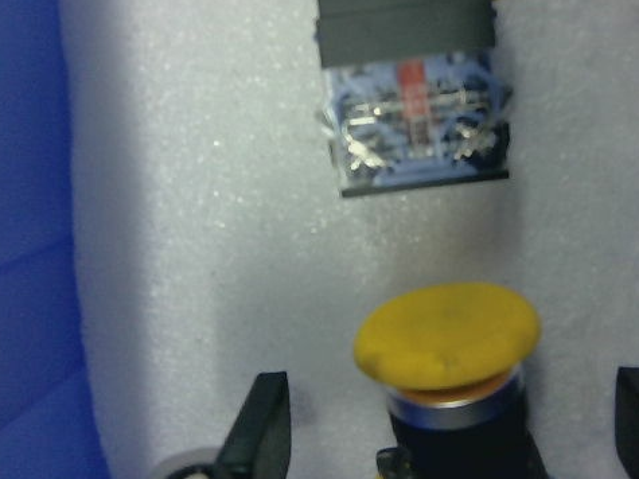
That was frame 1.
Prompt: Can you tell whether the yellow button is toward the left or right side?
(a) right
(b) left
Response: (a)

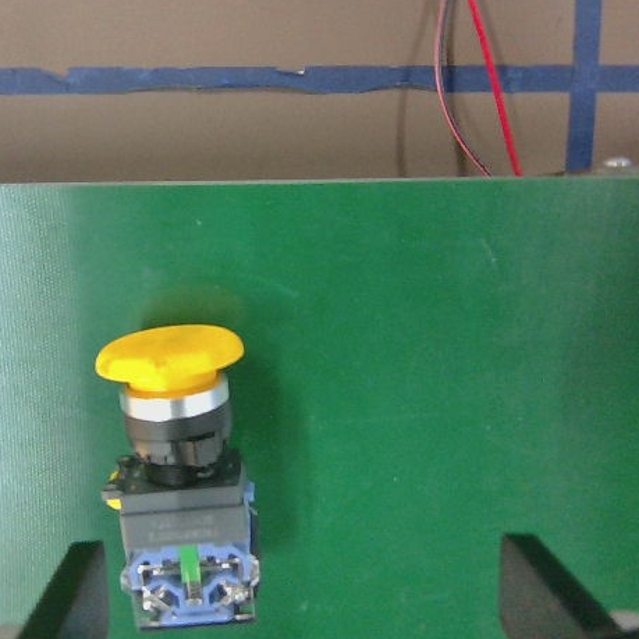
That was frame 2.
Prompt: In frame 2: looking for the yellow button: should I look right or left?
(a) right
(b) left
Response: (b)

